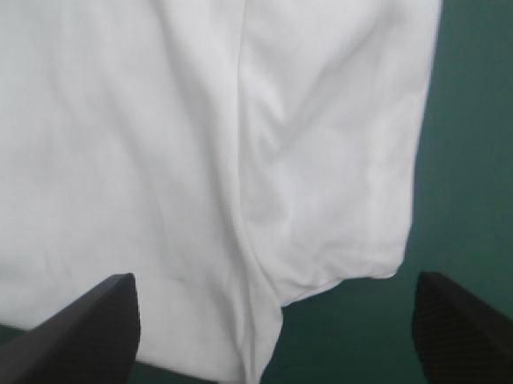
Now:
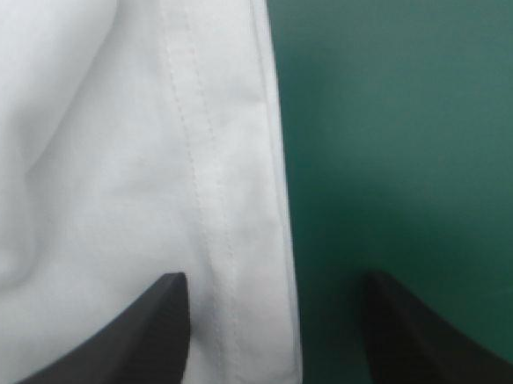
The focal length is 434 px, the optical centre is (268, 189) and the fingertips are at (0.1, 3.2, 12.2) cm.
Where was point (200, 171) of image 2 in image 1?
[376, 124]
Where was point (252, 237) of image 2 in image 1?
[396, 164]
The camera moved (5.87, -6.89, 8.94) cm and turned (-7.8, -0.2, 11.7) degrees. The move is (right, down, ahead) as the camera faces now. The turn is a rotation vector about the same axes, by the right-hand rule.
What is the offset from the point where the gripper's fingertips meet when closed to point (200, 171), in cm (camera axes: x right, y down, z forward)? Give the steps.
In image 1: (376, 124)
Lens distortion: small
Corrected for the turn = (376, 124) rotated by (7.8, 0.2, -11.7) degrees = (359, 40)
Shift in x = 359 − 200 = 159 px
Pixels from centre = 359 − 268 = 91 px
Depth = (focal length × move right − pixels from centre × move ahead) / shift = (434 × 5.87 − 91 × 8.94) / 159 = (2547.58 − 813.54) / 159 = 1734.04 / 159 = 10.9 cm
Right of the camera = (x − centre x) × depth / focal length = (200 − 268) × 10.9 / 434 = -1.7 cm
Down from the camera = (y − centre y) × depth / focal length = (171 − 189) × 10.9 / 434 = -0.5 cm
From the fingertips = (right, down, depth) − fingertips = (-1.7, -0.5, 10.9) − (0.1, 3.2, 12.2) = (-1.8, -3.7, -1.3) cm
Would the fingertips close on that exact spot? no
